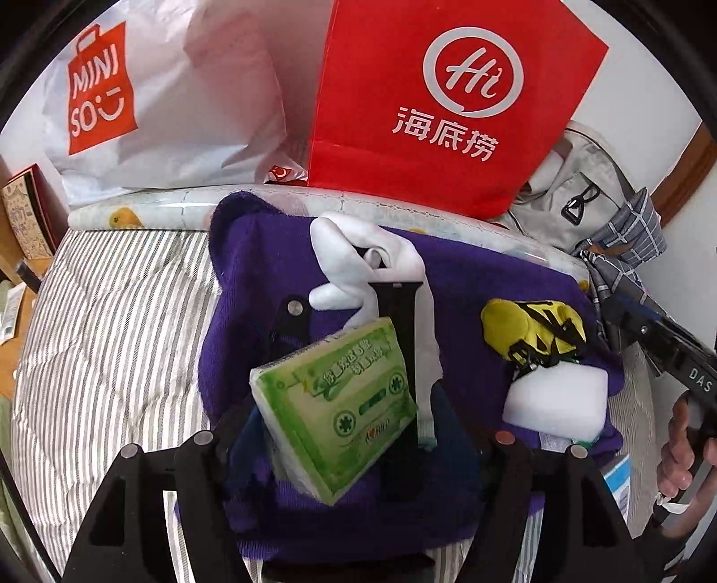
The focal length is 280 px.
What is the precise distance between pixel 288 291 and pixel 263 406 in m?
0.108

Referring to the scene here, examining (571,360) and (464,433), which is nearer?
(464,433)

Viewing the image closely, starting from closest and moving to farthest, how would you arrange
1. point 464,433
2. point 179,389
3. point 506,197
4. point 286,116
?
point 464,433
point 179,389
point 286,116
point 506,197

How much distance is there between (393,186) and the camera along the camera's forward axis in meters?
0.245

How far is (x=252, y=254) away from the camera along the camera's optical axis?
0.541ft

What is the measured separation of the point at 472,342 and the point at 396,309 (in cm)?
9.3

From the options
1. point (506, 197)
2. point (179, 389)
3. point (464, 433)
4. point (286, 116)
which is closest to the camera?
point (464, 433)

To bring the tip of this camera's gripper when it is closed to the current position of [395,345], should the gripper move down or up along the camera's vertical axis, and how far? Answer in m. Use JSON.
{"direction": "up", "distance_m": 0.019}

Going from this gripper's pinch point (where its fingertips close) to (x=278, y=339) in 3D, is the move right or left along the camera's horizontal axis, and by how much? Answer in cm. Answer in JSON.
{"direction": "left", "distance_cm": 4.7}

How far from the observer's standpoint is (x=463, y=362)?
19.5 centimetres

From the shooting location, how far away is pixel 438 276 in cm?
21.4

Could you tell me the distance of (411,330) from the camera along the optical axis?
0.494ft

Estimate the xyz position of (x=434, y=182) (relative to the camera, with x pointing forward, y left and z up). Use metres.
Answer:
(0.238, -0.077, 0.124)

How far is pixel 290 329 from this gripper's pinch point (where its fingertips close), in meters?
0.064

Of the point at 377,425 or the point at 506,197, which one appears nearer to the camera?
the point at 377,425

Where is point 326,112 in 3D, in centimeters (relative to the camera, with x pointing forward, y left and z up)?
(18.1, 2.2, 16.2)

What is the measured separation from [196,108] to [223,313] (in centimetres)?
13.9

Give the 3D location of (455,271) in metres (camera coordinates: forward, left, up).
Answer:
(0.215, -0.084, 0.033)

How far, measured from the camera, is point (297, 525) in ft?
0.382

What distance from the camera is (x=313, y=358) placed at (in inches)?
3.73

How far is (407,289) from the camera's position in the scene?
6.00 inches

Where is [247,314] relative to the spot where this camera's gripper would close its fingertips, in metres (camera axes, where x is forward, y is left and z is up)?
(0.022, 0.062, 0.033)

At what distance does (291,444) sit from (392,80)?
0.768 feet

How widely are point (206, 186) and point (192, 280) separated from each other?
0.253 ft

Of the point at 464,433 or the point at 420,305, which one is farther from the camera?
the point at 420,305

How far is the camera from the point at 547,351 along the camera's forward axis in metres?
0.163
